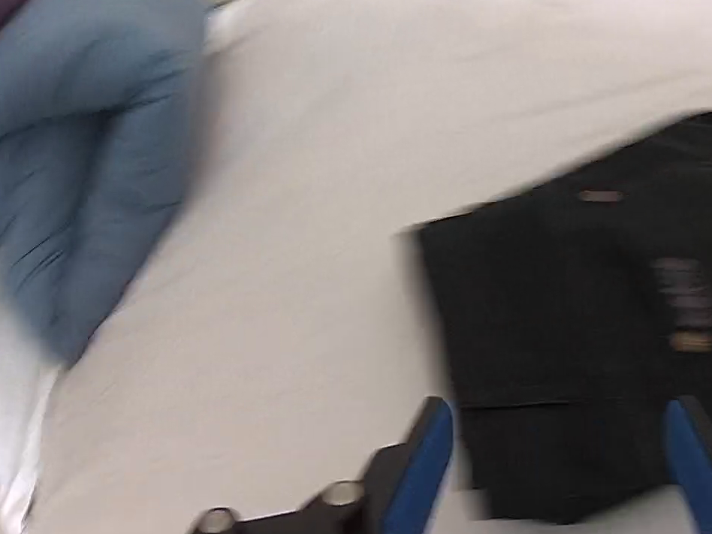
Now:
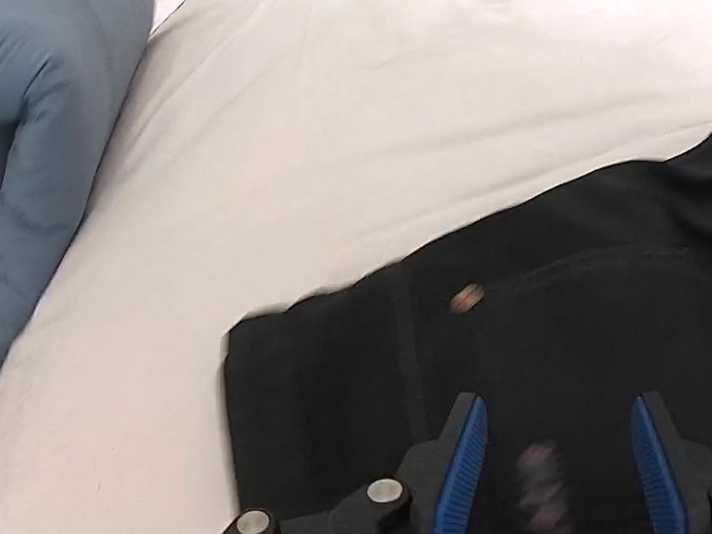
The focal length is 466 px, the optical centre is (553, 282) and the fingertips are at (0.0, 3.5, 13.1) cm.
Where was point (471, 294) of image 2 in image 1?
[603, 193]
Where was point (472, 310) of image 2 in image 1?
[616, 203]
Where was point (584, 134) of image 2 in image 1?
[652, 98]
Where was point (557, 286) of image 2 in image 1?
[662, 185]
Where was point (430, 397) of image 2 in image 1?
[591, 258]
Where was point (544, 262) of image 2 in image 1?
[648, 172]
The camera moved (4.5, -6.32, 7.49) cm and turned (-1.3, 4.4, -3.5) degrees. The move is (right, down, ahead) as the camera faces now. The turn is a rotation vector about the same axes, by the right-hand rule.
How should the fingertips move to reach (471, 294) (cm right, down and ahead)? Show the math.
Same point in image 1: (603, 193)
Lens distortion: small
Without the rotation = (603, 193) rotated by (1.3, -4.4, 3.5) degrees = (573, 185)
Disparity in y = 185 - 294 = -109 px
Pixels from centre = 185 - 282 = -97 px
Depth = (focal length * move down - pixels from centre * move ahead) / disparity = (466 * (-6.32) - (-97) * 7.49) / (-109) = (-2945.12 - (-726.53)) / (-109) = -2218.59 / (-109) = 20.4 cm
Right of the camera = (x - centre x) * depth / focal length = (471 - 553) * 20.4 / 466 = -3.6 cm
Down from the camera = (y - centre y) * depth / focal length = (294 - 282) * 20.4 / 466 = 0.5 cm
From the fingertips = (right, down, depth) - fingertips = (-3.6, 0.5, 20.4) - (0.0, 3.5, 13.1) = (-3.6, -3.0, 7.3) cm
Between the fingers? no
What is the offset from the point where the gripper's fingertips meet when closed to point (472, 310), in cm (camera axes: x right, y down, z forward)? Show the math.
Same point in image 1: (616, 203)
Lens distortion: small
Without the rotation = (616, 203) rotated by (1.3, -4.4, 3.5) degrees = (585, 196)
Disparity in y = 196 - 310 = -114 px
Pixels from centre = 196 - 282 = -86 px
Depth = (focal length * move down - pixels from centre * move ahead) / disparity = (466 * (-6.32) - (-86) * 7.49) / (-114) = (-2945.12 - (-644.14)) / (-114) = -2300.98 / (-114) = 20.2 cm
Right of the camera = (x - centre x) * depth / focal length = (472 - 553) * 20.2 / 466 = -3.5 cm
Down from the camera = (y - centre y) * depth / focal length = (310 - 282) * 20.2 / 466 = 1.2 cm
From the fingertips = (right, down, depth) - fingertips = (-3.5, 1.2, 20.2) - (0.0, 3.5, 13.1) = (-3.5, -2.3, 7.1) cm
Between the fingers? no
